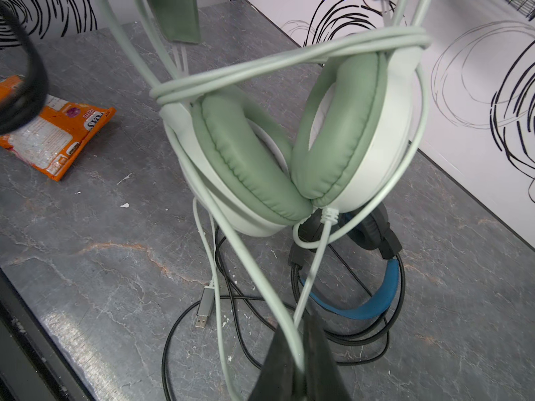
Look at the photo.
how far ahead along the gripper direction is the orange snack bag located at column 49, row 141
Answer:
26.2 cm
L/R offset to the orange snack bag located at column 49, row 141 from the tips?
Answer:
34.9 cm to the left
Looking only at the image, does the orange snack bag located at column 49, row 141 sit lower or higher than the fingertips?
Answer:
higher
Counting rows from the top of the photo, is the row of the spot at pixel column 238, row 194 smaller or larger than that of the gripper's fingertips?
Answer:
smaller
